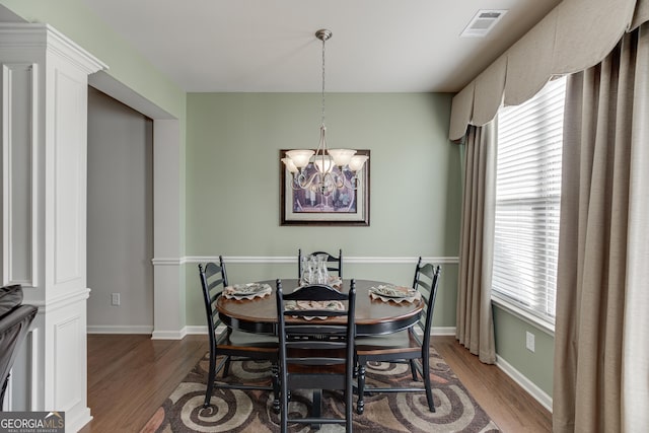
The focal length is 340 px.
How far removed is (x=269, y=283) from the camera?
2.94 m

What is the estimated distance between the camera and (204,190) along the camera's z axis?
12.5ft

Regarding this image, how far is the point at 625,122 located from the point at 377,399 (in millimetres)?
2242

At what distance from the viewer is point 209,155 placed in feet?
12.5

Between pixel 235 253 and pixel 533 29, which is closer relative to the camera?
pixel 533 29

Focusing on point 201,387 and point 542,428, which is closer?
point 542,428

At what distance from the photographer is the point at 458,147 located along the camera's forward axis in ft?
12.4

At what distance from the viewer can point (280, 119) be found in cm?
378

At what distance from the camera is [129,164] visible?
3744 mm

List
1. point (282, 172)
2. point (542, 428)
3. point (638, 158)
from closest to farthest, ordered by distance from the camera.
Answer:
1. point (638, 158)
2. point (542, 428)
3. point (282, 172)

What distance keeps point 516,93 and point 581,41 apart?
24.3 inches

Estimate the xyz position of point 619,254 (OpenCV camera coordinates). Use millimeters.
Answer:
(1440, 183, 1673)

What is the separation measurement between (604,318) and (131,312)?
163 inches

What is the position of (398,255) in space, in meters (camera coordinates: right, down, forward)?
(0.82, 0.43, 3.79)

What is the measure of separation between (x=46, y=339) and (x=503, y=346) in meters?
3.31

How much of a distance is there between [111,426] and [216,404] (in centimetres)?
64

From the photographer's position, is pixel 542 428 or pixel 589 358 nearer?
pixel 589 358

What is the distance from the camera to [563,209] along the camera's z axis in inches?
82.5

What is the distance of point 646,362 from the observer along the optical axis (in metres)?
1.58

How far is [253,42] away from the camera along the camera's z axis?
8.67 feet

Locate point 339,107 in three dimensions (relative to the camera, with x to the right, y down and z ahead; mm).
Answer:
(162, -1196, 3771)

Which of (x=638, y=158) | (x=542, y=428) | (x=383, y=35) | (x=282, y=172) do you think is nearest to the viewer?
(x=638, y=158)

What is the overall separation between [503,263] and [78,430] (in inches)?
133
